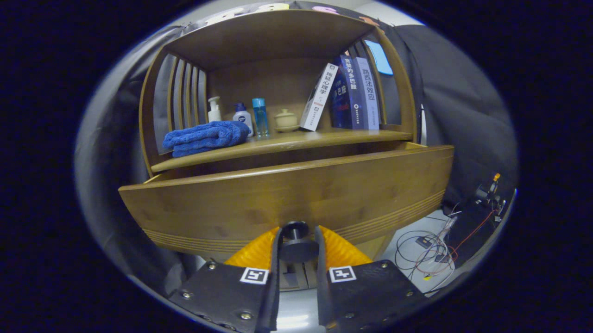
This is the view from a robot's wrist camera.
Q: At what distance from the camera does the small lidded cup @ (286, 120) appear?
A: 42.6 centimeters
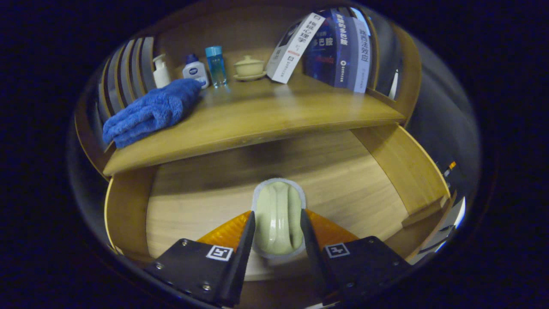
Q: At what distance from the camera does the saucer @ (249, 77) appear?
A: 27.0 centimeters
